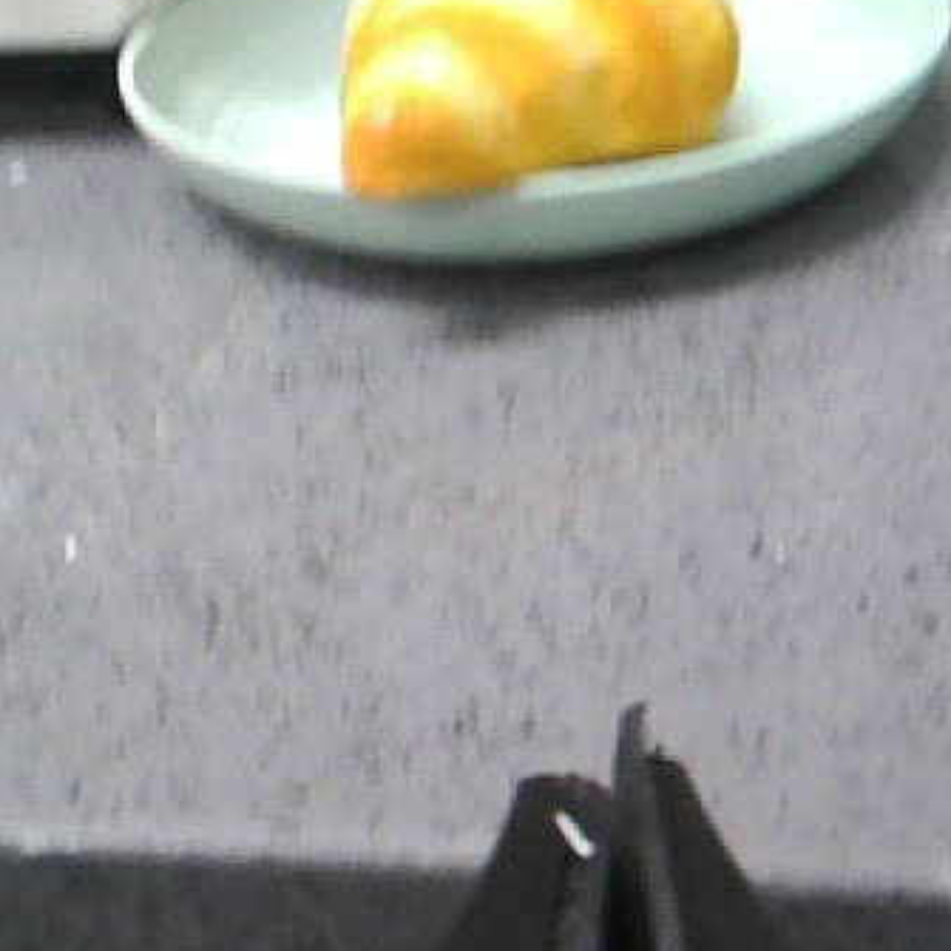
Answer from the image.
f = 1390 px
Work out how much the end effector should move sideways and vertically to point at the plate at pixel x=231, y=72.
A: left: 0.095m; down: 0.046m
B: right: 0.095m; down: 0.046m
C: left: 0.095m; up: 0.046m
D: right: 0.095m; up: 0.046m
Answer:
C: left: 0.095m; up: 0.046m
